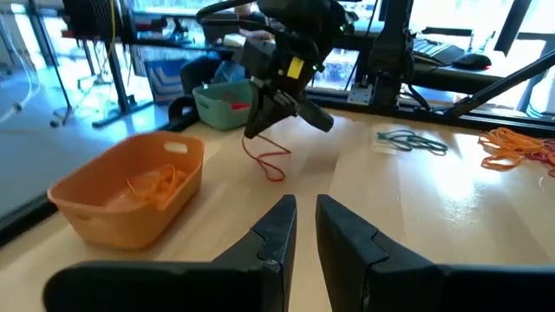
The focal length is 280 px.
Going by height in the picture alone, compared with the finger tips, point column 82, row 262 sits lower.
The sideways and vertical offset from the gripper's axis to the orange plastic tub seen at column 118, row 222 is 15.1 cm to the left and 7.9 cm down.
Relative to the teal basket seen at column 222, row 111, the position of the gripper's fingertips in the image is lower.
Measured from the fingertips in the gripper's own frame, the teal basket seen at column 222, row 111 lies 11.4 cm to the left, 3.5 cm down and 40.0 cm forward.
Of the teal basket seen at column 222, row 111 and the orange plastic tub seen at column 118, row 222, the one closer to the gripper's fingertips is the orange plastic tub.
